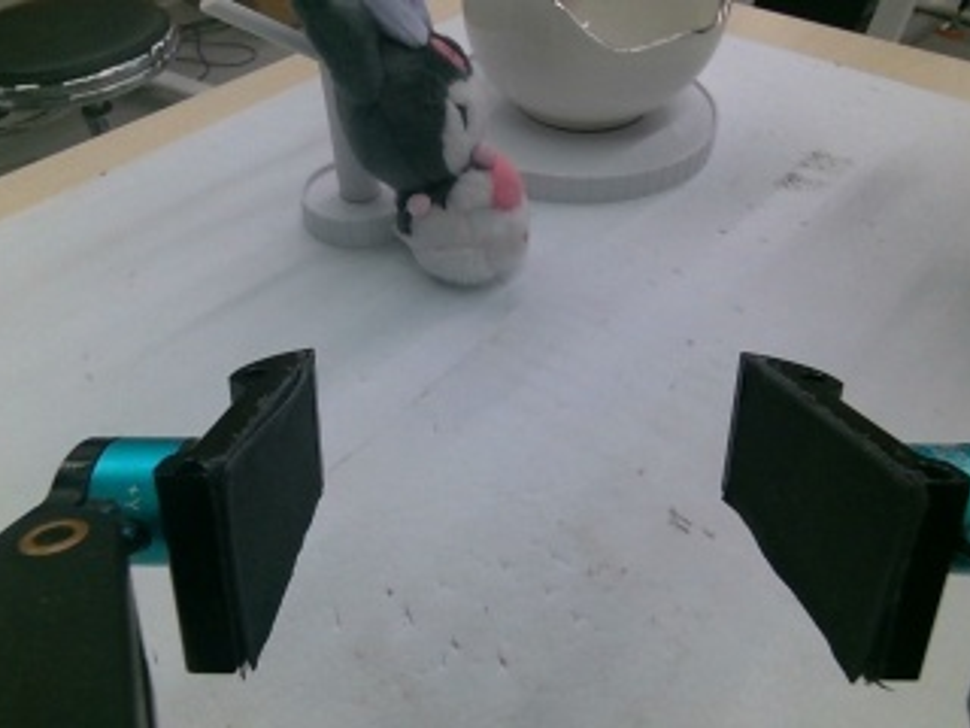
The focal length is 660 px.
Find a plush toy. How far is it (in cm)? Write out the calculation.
Position in the image: (410, 98)
Edges: (358, 156), (483, 102)
Apparent span = sqrt((483 - 358)^2 + (156 - 102)^2) = 136 px
Actual span: about 5.2 cm
Depth = focal length * actual span / apparent span = 660 * 5.2 / 136 = 25.2 cm
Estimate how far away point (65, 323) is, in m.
0.279
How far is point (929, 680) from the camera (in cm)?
18.1
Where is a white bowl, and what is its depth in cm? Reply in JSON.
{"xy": [586, 59], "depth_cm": 29.9}
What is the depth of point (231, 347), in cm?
26.8
